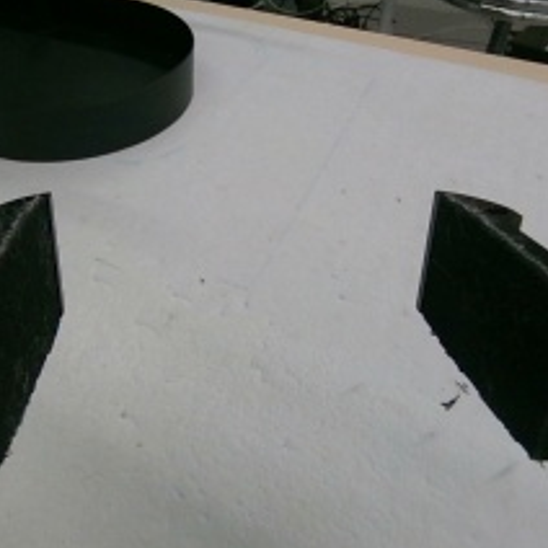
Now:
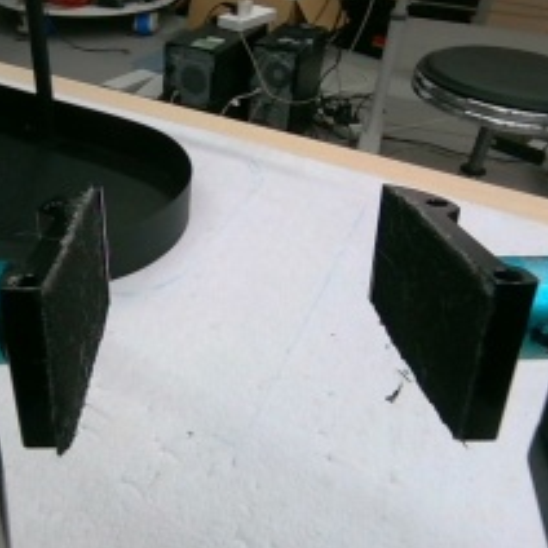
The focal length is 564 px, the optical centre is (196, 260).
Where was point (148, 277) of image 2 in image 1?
[154, 147]
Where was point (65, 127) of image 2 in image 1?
[61, 13]
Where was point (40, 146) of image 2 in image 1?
[36, 34]
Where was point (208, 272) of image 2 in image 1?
[214, 141]
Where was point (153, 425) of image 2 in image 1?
[165, 275]
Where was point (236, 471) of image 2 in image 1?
[249, 311]
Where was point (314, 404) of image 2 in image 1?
[325, 252]
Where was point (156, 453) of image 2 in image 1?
[169, 299]
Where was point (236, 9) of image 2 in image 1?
out of view
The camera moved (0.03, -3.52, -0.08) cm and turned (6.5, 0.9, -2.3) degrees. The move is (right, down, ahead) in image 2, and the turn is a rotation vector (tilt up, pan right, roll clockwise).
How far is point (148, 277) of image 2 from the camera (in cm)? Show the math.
Same point in image 1: (154, 147)
Lens distortion: small
Without the rotation = (154, 147) rotated by (-6.5, -0.9, 2.3) degrees = (149, 210)
Shift in y = 210 - 277 = -67 px
Pixels from centre = 210 - 260 = -50 px
Depth = (focal length * move down - pixels from centre * move ahead) / shift = (564 * (-3.52) - (-50) * (-0.08)) / (-67) = (-1985.28 - 4) / (-67) = -1989.28 / (-67) = 29.7 cm
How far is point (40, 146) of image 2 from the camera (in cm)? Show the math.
Same point in image 1: (36, 34)
Lens distortion: small
Without the rotation = (36, 34) rotated by (-6.5, -0.9, 2.3) degrees = (40, 98)
Shift in y = 98 - 146 = -48 px
Pixels from centre = 98 - 260 = -162 px
Depth = (focal length * move down - pixels from centre * move ahead) / shift = (564 * (-3.52) - (-162) * (-0.08)) / (-48) = (-1985.28 - 12.96) / (-48) = -1998.24 / (-48) = 41.6 cm
